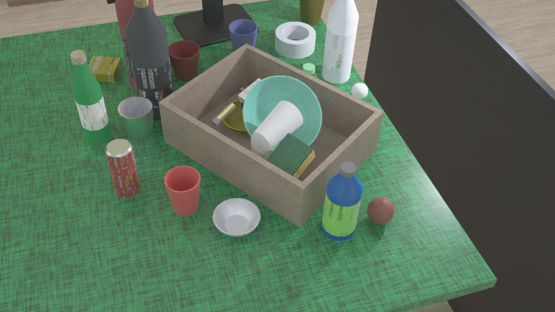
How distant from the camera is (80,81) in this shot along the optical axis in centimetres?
125.5

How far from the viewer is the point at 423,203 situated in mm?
1271

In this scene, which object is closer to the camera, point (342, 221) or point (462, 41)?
point (342, 221)

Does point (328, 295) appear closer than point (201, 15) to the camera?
Yes

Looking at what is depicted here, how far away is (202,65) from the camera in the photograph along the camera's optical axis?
1591 mm

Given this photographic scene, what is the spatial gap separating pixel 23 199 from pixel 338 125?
722 millimetres

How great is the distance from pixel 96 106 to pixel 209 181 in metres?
0.303

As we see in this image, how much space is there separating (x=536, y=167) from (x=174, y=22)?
1.058 meters

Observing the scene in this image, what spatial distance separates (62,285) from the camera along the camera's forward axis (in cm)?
110.0

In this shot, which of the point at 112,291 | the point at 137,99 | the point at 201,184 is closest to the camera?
the point at 112,291

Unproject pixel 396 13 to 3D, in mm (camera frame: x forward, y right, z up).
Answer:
(1877, 383, 456)

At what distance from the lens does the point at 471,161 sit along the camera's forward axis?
163.5 cm

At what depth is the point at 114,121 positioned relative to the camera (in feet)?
4.674

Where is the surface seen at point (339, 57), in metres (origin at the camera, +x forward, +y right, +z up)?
(1.494, 0.157, 0.252)

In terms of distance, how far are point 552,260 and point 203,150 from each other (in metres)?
0.859

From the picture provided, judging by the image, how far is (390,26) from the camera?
1.936 meters

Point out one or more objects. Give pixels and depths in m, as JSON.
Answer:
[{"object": "cup", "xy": [184, 65], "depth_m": 1.495}, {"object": "bowl", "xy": [236, 217], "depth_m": 1.222}]

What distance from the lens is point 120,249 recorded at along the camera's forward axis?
1.161 metres
